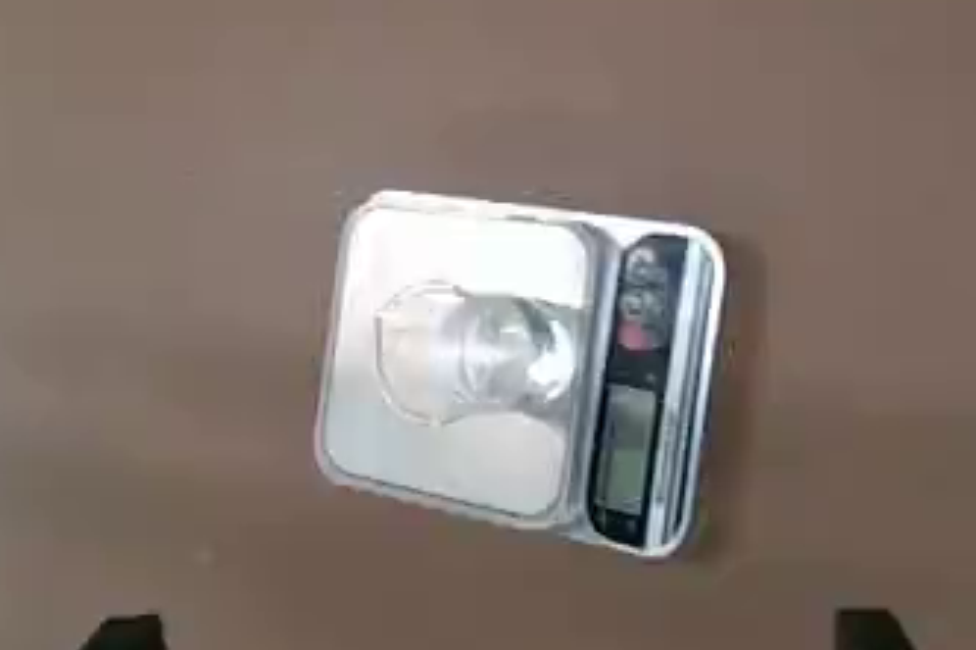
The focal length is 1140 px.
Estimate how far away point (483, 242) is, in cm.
54.1
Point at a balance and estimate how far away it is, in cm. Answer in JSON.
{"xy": [521, 348], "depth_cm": 52.1}
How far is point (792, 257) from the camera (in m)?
0.505
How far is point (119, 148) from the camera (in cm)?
72.3
